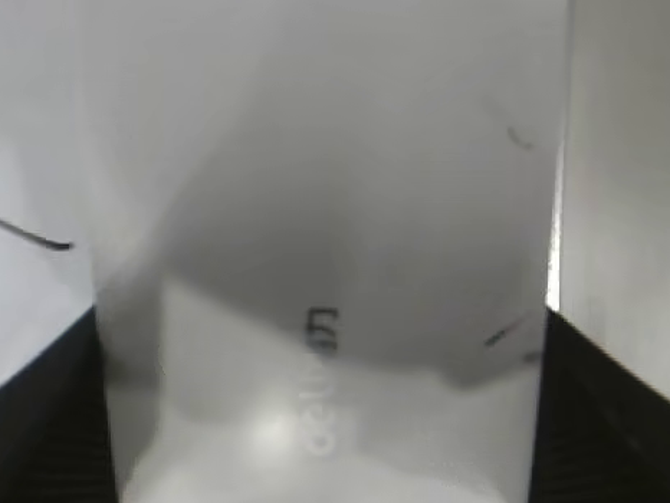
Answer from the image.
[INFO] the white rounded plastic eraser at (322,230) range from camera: 0.090 m.
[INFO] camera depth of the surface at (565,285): 0.178 m.
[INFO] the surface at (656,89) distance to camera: 0.153 m.
